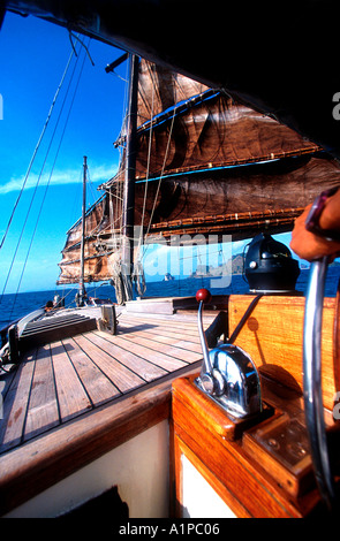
(1) please estimate depth for the chrome steering wheel at (315, 380)
[meters]
Solution: 0.398 m from the camera.
